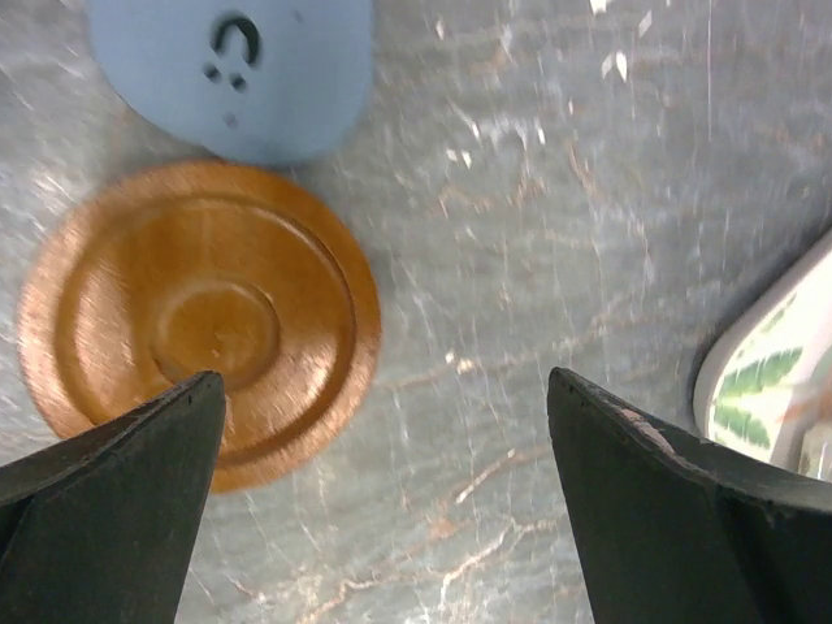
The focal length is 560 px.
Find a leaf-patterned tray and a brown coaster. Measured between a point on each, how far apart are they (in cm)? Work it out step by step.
Leaf-patterned tray: at (807, 363), depth ≈ 28.3 cm
Brown coaster: at (199, 273), depth ≈ 17.4 cm
Offset in the image plane ≈ 27.4 cm
Depth offset = 28.3 − 17.4 = 10.9 cm
Distance = √(offset in the image plane² + depth offset²) = √(27.4² + 10.9²) = 29.5 cm
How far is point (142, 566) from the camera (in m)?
0.100
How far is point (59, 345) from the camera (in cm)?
16.4
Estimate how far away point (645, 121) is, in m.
0.221
